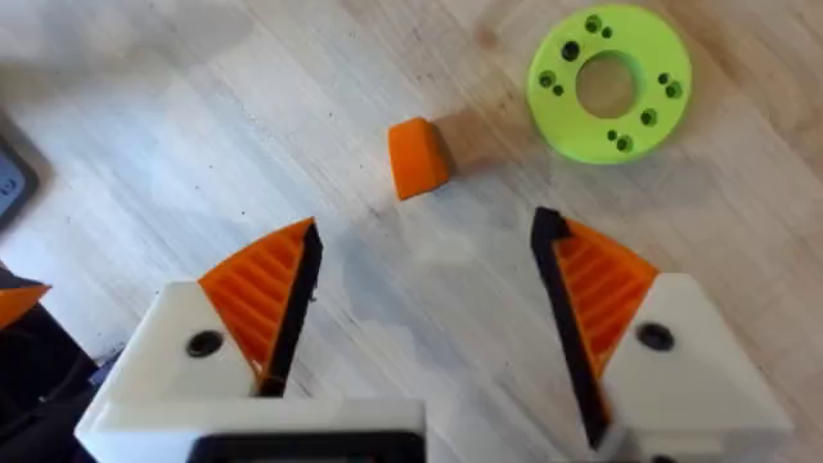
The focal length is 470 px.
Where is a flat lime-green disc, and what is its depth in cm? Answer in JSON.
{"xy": [608, 84], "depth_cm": 28.3}
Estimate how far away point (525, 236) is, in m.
0.30
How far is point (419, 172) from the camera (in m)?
0.22
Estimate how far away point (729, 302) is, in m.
0.29
